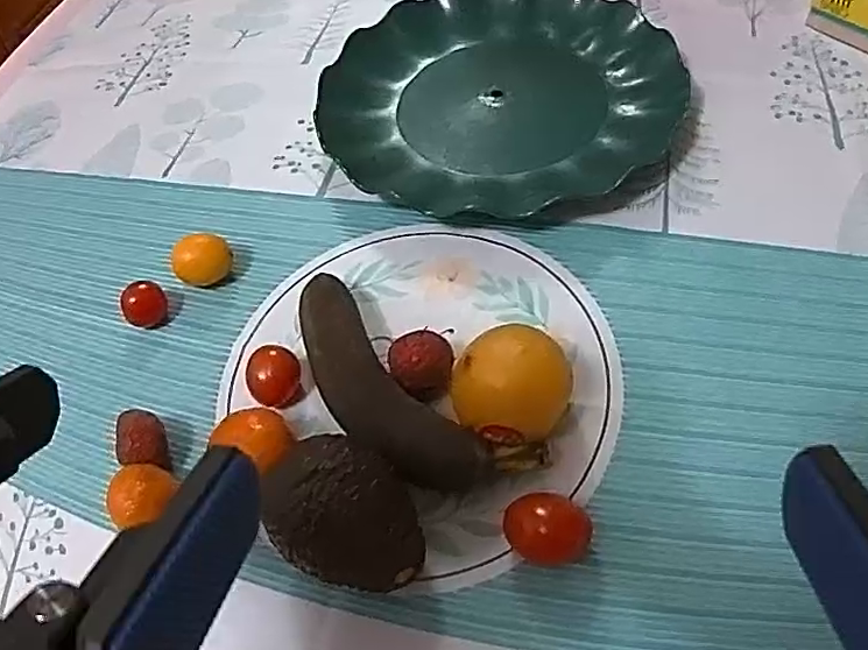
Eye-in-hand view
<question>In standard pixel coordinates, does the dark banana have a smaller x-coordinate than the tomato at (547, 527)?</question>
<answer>yes</answer>
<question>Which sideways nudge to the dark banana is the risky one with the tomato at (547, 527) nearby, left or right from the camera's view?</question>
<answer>right</answer>
